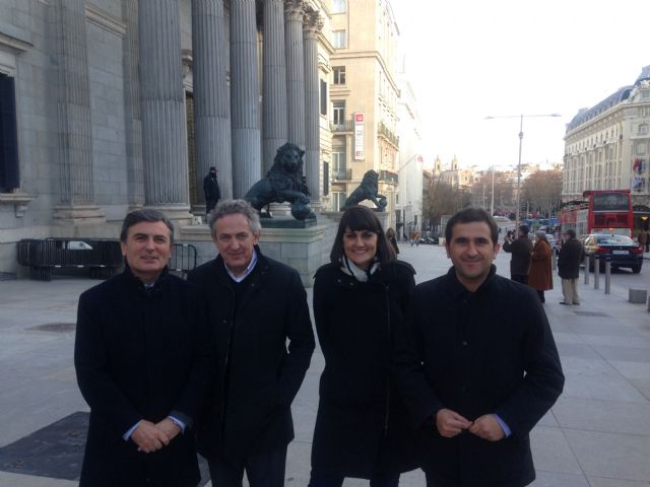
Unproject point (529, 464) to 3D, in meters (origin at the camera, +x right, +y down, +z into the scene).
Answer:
(1.00, 1.08, 2.52)

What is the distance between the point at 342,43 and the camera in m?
48.7

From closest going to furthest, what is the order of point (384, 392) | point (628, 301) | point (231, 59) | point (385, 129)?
1. point (384, 392)
2. point (628, 301)
3. point (231, 59)
4. point (385, 129)

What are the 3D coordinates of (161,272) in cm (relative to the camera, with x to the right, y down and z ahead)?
(-82, 15, 259)

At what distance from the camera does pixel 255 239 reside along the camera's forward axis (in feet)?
9.45

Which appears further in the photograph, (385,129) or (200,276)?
(385,129)

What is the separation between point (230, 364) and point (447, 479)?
123cm

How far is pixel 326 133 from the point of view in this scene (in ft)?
119

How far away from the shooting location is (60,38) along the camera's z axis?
13898 millimetres

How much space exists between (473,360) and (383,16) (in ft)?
182

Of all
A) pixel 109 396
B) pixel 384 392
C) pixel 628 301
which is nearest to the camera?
pixel 109 396

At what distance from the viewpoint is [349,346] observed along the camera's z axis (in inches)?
111

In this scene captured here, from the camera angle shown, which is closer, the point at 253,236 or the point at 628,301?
the point at 253,236

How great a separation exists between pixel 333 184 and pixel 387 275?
47.6 metres

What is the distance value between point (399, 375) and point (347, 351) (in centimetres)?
35

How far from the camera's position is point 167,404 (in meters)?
2.52

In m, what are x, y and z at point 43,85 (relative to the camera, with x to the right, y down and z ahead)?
(-7.55, -4.23, 13.76)

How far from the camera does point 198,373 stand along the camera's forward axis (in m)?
2.55

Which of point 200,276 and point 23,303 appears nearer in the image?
point 200,276

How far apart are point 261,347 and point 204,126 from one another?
15.0 m

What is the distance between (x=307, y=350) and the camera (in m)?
2.84

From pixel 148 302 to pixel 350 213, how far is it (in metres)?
1.20

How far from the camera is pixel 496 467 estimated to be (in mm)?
2439
